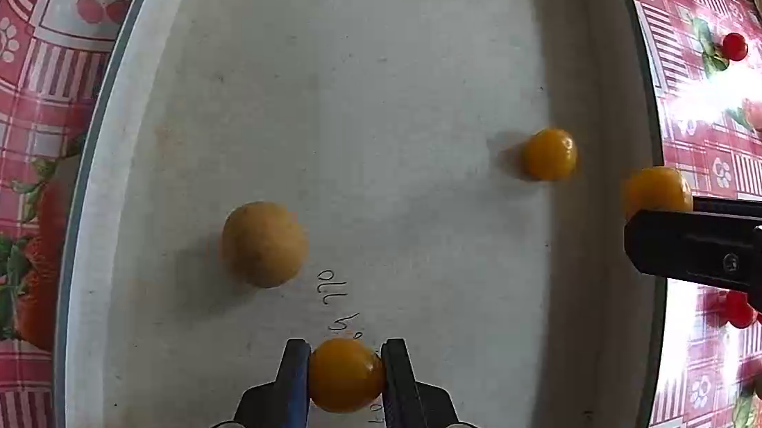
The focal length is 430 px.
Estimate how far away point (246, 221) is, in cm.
13.1
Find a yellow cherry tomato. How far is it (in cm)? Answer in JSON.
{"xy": [346, 374], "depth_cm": 11.3}
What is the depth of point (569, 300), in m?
0.16
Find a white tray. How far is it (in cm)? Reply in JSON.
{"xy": [357, 46], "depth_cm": 16.5}
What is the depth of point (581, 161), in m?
0.17
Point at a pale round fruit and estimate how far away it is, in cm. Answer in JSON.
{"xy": [263, 244], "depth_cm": 12.9}
